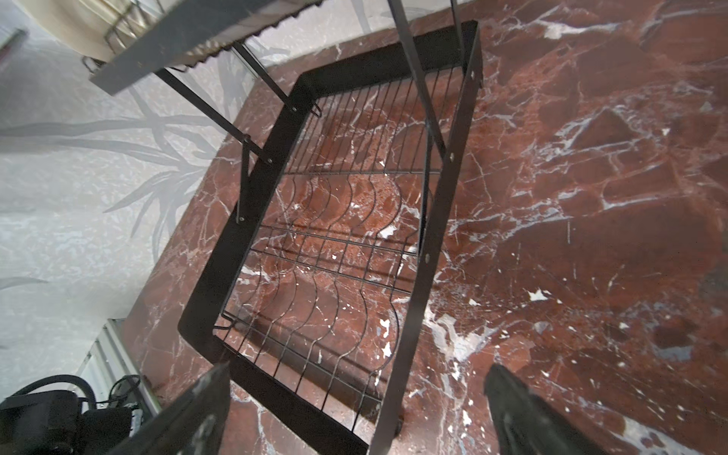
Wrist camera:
Measured left/right from the fingertips, the dish rack located at (307,304) sits 2.5 inches to the left.
In the gripper's forward direction, the gap from the tips to the dish rack located at (307,304) measures 7.6 inches.
